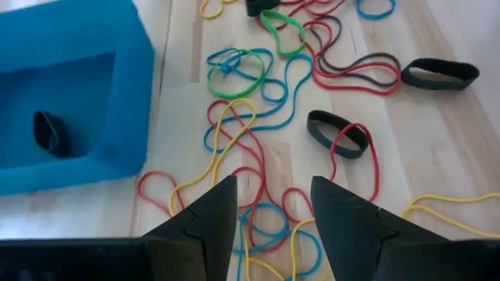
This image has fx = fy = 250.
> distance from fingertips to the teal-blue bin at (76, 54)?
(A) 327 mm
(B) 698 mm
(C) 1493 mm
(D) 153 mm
A
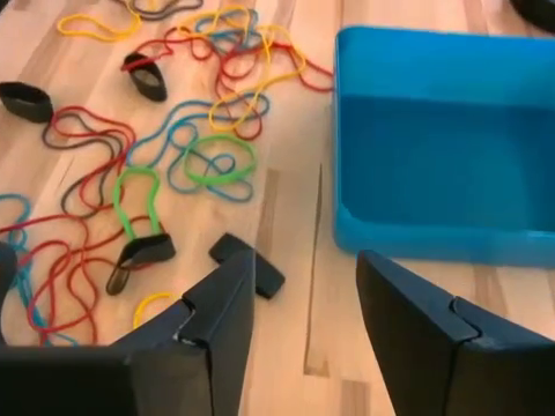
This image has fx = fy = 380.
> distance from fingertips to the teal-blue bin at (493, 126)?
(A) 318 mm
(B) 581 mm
A
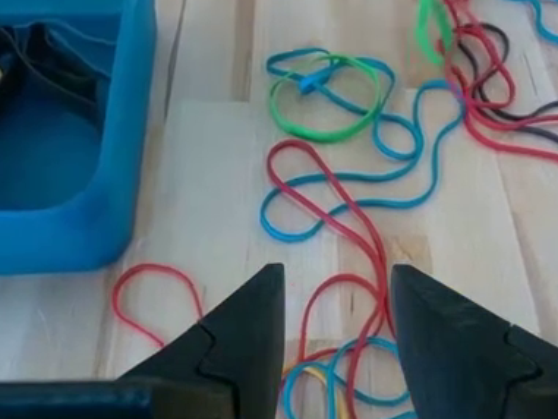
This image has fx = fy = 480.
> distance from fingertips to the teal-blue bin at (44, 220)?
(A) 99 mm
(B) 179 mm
A
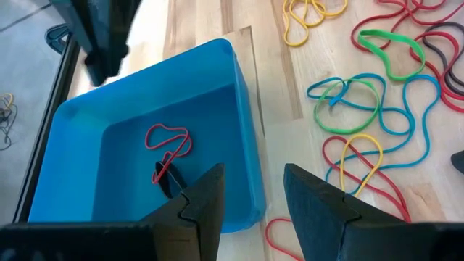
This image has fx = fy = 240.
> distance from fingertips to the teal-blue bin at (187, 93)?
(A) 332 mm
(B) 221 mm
B
